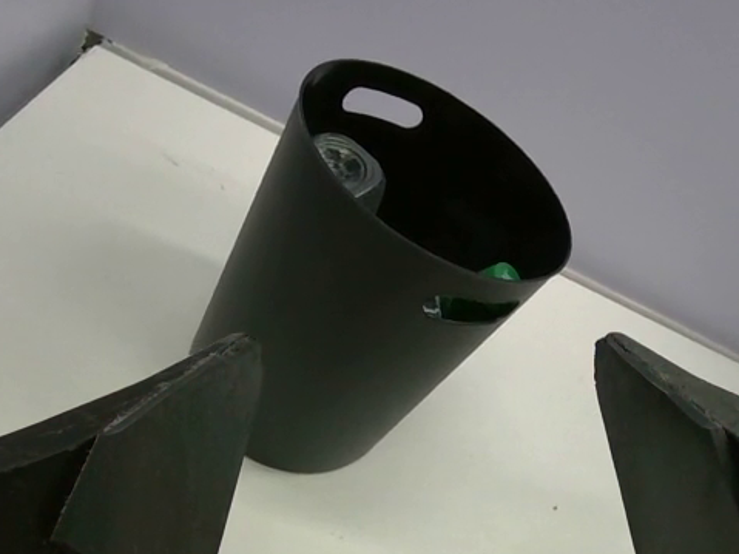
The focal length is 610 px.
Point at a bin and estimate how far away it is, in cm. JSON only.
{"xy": [335, 283], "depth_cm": 33.6}
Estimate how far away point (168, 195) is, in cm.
57.2
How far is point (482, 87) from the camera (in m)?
0.748
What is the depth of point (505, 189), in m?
0.460
